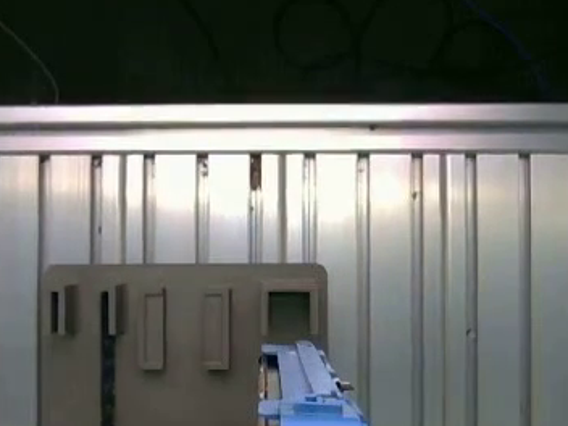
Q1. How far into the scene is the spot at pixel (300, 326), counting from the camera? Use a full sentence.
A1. Relative to the camera, the spot at pixel (300, 326) sits at a depth of 458 mm.

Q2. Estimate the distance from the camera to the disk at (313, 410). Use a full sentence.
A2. The distance between the lens and the disk at (313, 410) is 142 mm.

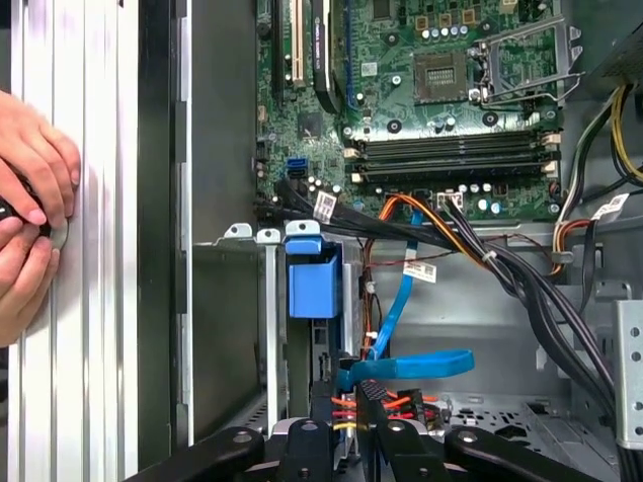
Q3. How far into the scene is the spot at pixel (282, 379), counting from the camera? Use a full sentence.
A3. Relative to the camera, the spot at pixel (282, 379) sits at a depth of 205 mm.

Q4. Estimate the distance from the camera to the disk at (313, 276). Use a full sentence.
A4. The distance between the lens and the disk at (313, 276) is 199 mm.

